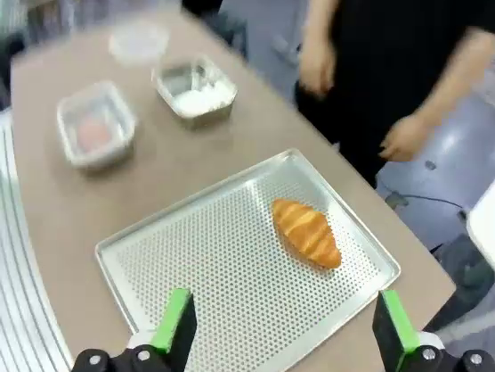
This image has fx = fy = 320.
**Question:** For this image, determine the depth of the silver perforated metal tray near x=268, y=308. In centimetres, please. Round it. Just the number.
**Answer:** 46

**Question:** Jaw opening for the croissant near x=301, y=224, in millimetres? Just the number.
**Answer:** 66

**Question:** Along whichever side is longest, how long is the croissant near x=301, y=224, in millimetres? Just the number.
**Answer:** 141

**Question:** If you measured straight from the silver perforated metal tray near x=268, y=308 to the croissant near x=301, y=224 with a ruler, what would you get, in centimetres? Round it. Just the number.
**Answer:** 13

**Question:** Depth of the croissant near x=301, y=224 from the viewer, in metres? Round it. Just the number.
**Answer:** 0.49

